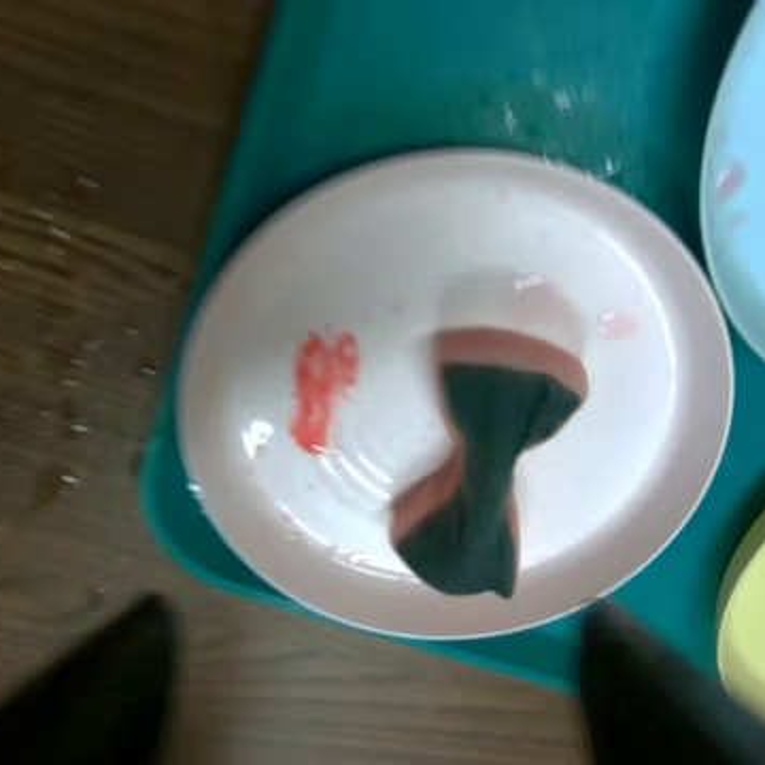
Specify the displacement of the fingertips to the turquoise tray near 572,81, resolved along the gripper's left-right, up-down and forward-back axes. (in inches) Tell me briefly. Should be 2.3 in right, 2.5 in up and 6.2 in forward.
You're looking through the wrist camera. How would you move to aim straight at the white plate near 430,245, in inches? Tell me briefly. That's 0.7 in right and 0.6 in up.
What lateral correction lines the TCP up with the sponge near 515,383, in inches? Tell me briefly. Best guess: 1.7 in right.
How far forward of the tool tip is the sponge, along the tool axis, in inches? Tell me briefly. 5.0 in ahead.
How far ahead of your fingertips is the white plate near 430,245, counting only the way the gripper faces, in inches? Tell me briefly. Estimated 5.9 in.
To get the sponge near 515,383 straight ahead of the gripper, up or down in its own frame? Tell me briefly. Shift down.
